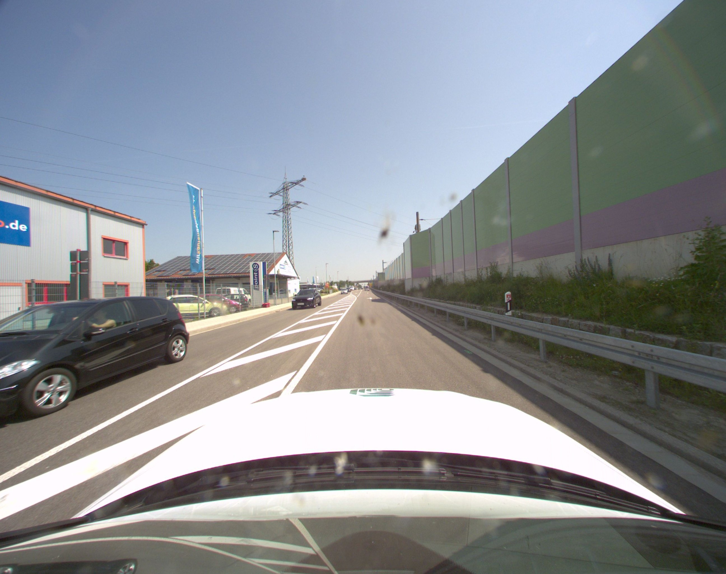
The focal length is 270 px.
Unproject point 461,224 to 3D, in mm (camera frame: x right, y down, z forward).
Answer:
(6144, -3969, 17865)

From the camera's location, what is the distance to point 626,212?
6.69 metres

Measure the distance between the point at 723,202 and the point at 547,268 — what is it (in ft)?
15.2

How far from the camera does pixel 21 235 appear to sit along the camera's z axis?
1410cm

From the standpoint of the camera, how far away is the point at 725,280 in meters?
4.47

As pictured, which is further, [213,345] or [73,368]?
[213,345]

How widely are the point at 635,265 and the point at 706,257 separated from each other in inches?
59.9

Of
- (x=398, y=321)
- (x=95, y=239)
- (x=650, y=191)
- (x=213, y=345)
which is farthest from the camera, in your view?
(x=95, y=239)

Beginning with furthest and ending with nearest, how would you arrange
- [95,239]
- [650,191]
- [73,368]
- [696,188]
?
[95,239]
[650,191]
[696,188]
[73,368]

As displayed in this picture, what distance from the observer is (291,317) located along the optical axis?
1556cm

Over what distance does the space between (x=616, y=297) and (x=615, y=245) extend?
6.17ft

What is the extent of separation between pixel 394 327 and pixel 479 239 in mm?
8339

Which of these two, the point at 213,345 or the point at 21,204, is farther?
the point at 21,204

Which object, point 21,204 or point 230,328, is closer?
point 230,328

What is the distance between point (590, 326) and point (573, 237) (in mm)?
3930

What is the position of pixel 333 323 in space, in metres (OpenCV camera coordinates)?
(-1.50, 1.62, 11.66)

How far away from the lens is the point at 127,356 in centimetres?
498

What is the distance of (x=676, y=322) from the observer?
456cm

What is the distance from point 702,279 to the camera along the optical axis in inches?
190

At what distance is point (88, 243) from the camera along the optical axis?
17.6m

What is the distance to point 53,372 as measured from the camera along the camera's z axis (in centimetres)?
428

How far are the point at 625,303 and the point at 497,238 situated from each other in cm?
794

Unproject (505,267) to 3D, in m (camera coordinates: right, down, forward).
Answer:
(6.33, -0.82, 12.52)
